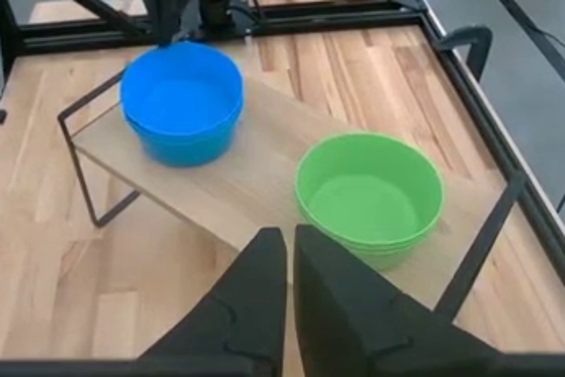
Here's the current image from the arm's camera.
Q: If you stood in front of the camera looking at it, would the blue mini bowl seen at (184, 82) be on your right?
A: yes
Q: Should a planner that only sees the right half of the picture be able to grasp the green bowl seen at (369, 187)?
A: yes
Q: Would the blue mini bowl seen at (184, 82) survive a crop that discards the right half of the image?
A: yes
